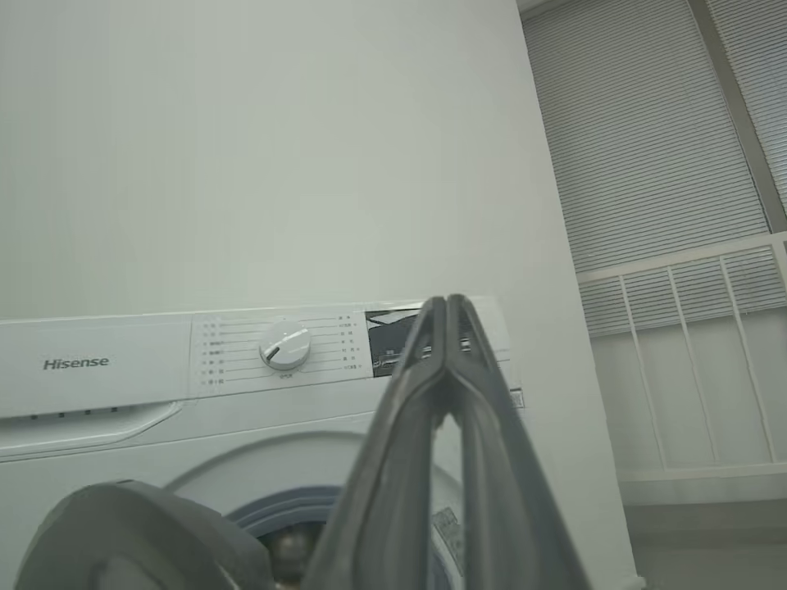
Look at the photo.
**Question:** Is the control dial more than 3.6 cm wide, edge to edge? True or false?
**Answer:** true

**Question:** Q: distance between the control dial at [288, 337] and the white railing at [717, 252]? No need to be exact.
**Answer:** 158 cm

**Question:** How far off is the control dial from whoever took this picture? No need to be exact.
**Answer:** 46 cm

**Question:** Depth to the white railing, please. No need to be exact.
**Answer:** 149 cm

